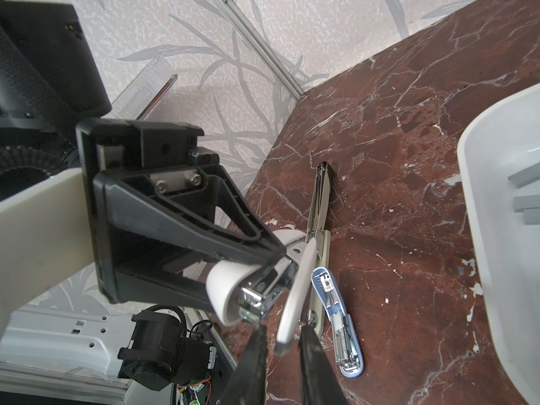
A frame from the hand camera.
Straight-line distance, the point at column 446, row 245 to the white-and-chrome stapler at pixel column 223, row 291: 253 mm.
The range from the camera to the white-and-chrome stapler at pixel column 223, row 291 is 93 mm.
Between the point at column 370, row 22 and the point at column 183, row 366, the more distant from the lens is the point at column 370, row 22.
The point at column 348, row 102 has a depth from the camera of 542 mm.
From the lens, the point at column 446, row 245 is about 235 mm away.
